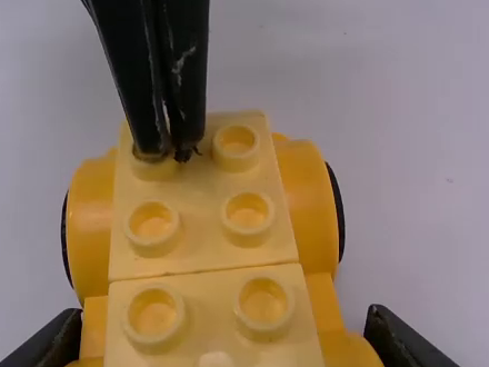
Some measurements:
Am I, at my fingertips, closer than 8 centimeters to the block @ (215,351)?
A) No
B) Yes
B)
